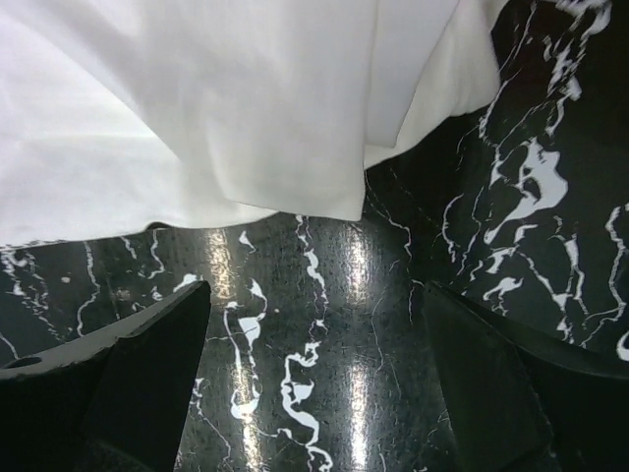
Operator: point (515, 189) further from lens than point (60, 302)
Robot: Nope
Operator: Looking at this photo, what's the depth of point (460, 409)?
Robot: 4.4 in
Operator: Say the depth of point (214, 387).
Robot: 10.8 in
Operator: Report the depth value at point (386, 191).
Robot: 8.2 in
